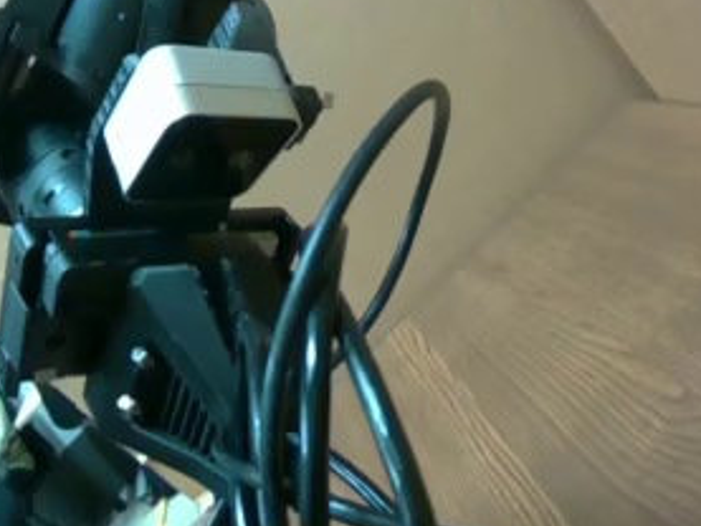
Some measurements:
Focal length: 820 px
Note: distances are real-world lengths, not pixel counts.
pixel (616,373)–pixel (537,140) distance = 43.5 centimeters
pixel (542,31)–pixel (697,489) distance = 61.9 centimeters
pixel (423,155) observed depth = 100.6 centimeters
